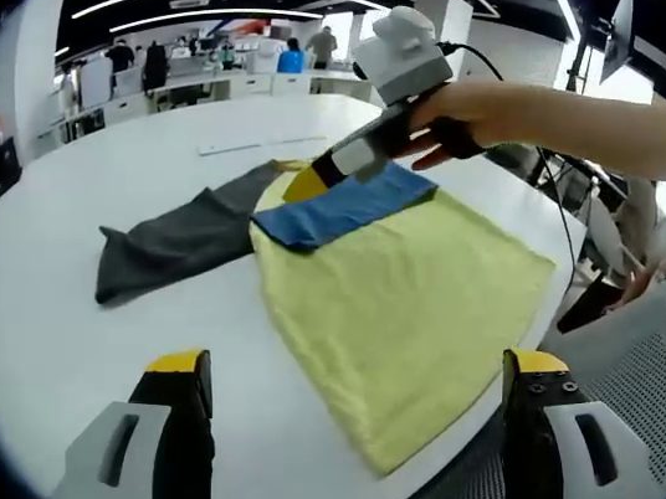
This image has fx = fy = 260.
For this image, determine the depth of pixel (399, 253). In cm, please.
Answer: 29.3 cm
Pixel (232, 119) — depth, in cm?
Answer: 65.2 cm
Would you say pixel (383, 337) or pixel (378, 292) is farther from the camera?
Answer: pixel (378, 292)
